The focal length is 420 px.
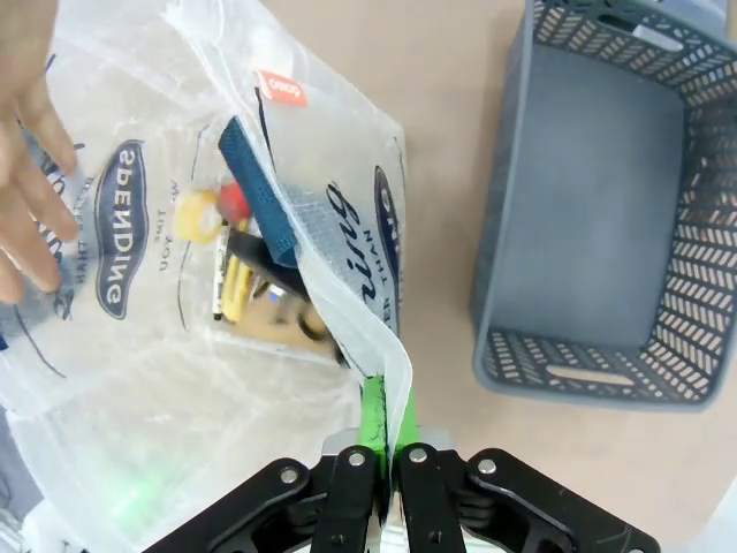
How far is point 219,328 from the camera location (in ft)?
1.268

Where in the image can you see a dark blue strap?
[259,190]

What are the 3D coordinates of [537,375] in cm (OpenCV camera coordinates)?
(11.8, 6.5, 28.2)

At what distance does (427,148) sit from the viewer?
375 mm

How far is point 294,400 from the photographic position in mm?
355

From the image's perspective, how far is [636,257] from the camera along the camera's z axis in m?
0.341

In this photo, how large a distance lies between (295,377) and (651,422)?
38.6 centimetres

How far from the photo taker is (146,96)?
24.2 cm

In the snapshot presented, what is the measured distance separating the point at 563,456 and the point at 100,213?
1.570 ft

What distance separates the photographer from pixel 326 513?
0.258 feet

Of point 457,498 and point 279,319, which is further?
point 279,319

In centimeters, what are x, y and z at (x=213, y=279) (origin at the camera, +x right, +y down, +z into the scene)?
(-15.4, -0.5, 38.2)

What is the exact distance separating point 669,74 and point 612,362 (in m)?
0.274

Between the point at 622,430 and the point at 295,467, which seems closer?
the point at 295,467

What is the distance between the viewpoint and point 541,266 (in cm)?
35.8

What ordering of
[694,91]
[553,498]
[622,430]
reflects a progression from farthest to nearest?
[622,430], [694,91], [553,498]

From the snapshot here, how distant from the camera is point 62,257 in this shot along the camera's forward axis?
208 mm

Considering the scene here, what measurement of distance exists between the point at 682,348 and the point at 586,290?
0.106 m
